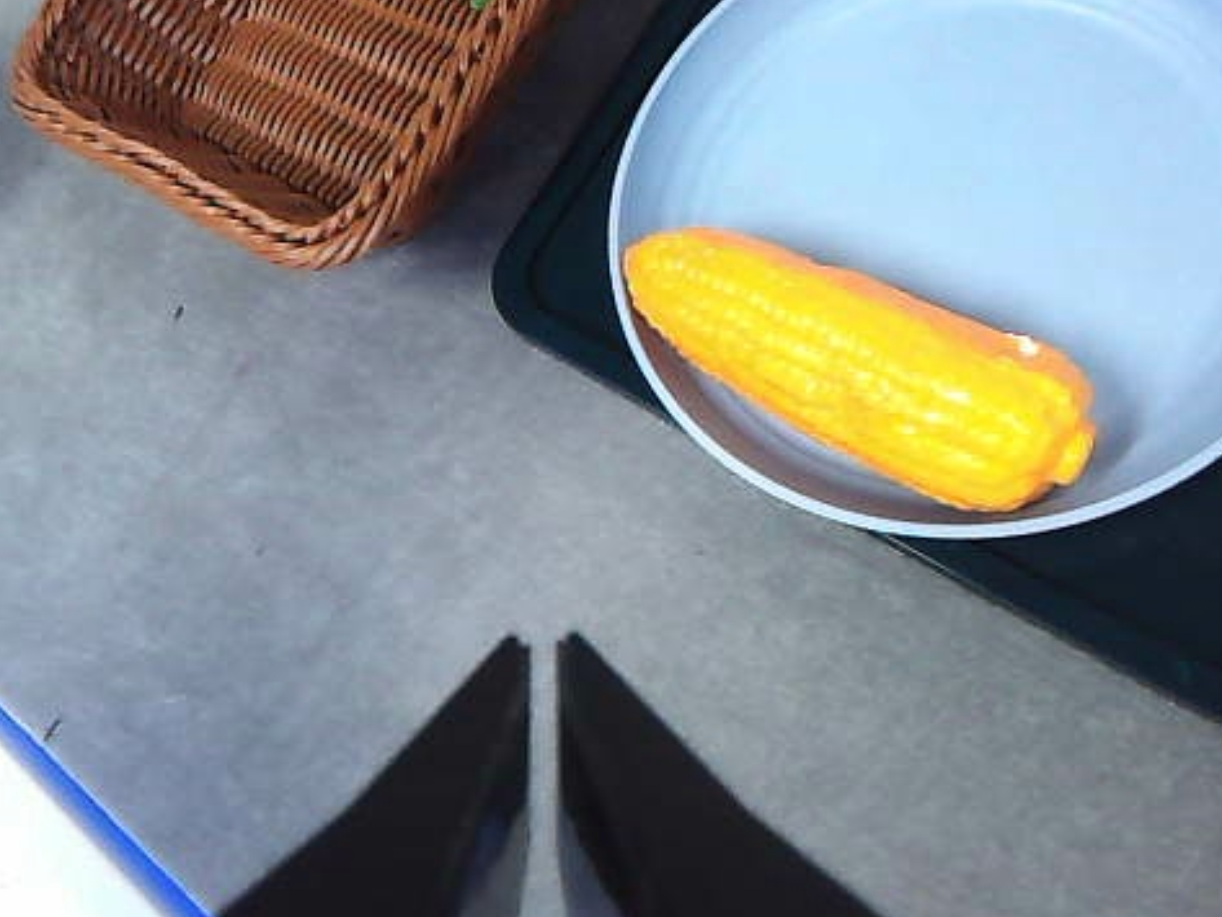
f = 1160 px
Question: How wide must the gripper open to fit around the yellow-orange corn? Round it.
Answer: That'd be about 2 in.

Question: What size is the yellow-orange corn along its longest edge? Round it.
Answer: Probably 5 in.

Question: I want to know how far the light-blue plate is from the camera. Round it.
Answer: Its depth is about 14 in.

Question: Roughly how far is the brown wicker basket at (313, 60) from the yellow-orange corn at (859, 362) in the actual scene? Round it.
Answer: ~10 in

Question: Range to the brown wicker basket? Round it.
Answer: 18 in from the camera.

